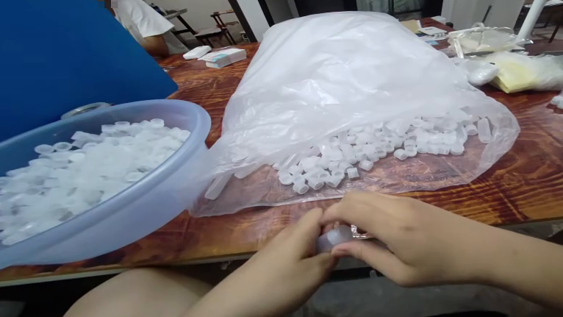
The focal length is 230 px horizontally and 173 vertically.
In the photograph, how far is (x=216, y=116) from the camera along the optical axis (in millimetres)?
633

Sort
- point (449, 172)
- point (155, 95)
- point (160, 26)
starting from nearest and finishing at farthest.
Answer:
1. point (449, 172)
2. point (155, 95)
3. point (160, 26)

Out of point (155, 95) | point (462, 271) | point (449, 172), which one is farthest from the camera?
point (155, 95)

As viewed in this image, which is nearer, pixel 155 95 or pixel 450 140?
pixel 450 140

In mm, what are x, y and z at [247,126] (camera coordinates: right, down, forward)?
(-46, -64, 357)

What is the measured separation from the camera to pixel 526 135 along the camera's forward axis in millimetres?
275

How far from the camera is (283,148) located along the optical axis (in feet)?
0.977

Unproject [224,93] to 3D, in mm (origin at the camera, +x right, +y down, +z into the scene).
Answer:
(-162, -258, 734)

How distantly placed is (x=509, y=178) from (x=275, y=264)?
0.310 metres

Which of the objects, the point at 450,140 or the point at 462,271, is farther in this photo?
the point at 450,140

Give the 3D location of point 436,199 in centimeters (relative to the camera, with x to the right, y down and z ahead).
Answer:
(19.7, 7.2, 26.5)

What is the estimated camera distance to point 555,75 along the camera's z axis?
286 mm

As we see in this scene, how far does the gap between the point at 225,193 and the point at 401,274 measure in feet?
0.966

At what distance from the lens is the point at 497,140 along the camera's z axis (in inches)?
10.19

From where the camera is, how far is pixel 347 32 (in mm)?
549

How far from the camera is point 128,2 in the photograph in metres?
1.097

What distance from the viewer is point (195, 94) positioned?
0.786 m

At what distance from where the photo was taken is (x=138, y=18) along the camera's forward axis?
116.4 cm

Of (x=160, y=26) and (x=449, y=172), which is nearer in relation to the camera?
(x=449, y=172)

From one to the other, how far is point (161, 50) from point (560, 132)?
5.229 ft

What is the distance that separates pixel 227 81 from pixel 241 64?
0.626 ft

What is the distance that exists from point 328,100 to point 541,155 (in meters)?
0.357

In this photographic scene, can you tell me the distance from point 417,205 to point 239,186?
11.17 inches
